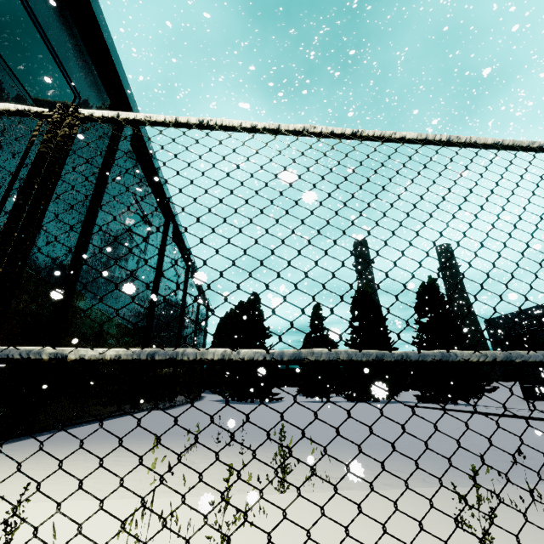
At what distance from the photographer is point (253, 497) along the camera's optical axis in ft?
7.52

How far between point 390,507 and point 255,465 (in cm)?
302

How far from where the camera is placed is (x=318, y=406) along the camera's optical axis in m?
22.5

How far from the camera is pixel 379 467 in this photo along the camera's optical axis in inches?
201

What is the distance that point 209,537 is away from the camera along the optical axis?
187 centimetres

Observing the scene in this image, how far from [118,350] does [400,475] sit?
5.47 m

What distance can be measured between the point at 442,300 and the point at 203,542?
32.4m

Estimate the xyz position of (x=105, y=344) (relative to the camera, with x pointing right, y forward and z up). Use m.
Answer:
(-8.92, 14.60, -3.90)

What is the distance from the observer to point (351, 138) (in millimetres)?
2000

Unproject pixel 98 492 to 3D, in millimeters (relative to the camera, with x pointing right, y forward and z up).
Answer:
(-2503, 3916, -3176)

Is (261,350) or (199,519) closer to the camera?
(261,350)

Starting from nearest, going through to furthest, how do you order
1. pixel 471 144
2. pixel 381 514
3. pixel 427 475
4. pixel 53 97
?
pixel 471 144 → pixel 381 514 → pixel 427 475 → pixel 53 97

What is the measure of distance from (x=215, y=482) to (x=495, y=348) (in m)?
89.1

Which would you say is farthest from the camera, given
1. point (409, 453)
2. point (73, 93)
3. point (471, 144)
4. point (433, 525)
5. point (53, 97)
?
point (73, 93)

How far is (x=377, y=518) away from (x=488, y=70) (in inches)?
238

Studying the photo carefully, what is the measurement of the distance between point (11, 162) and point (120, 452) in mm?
9096

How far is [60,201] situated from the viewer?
10.7 meters

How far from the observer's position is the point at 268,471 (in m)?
4.91

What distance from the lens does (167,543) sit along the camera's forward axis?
7.61ft

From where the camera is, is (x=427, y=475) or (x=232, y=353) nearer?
(x=232, y=353)

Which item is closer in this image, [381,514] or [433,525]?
[433,525]

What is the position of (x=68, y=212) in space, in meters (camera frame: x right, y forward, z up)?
(-8.37, 11.18, 2.46)

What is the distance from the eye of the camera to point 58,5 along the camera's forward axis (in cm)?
1017
